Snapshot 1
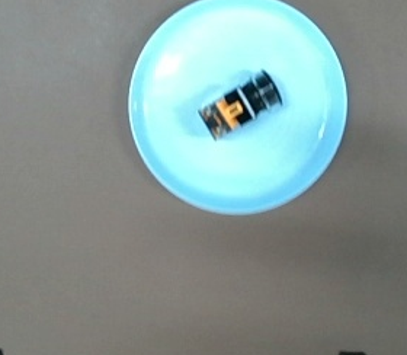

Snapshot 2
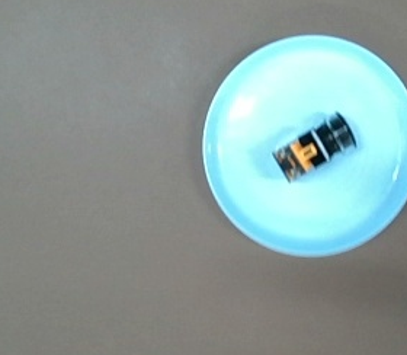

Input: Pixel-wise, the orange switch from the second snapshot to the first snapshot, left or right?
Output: Left
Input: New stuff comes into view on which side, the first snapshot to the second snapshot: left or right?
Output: Left
